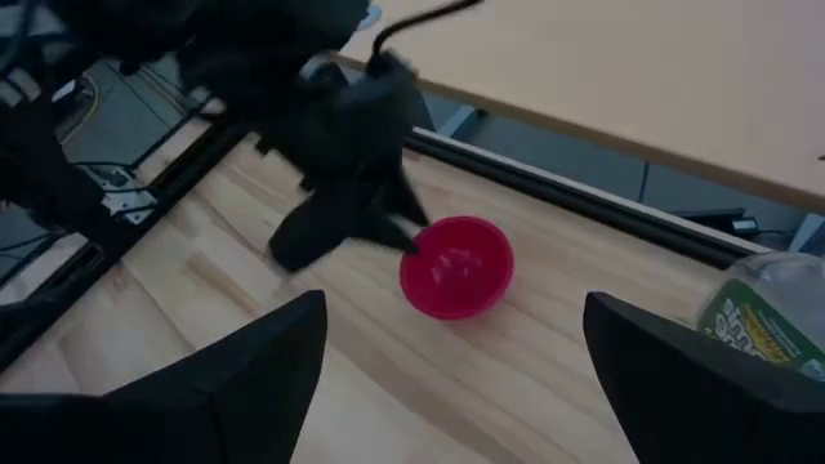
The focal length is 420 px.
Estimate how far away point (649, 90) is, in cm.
48.1
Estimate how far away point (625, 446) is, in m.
0.34
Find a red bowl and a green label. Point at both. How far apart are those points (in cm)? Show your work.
Red bowl: at (456, 276), depth ≈ 45.7 cm
Green label: at (740, 321), depth ≈ 27.8 cm
Difference in the image plane ≈ 17.3 cm
Depth difference = 45.7 - 27.8 = 17.9 cm
Straight-line distance = √(difference in the image plane² + depth difference²) = √(17.3² + 17.9²) = 24.9 cm
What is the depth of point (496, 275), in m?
0.42
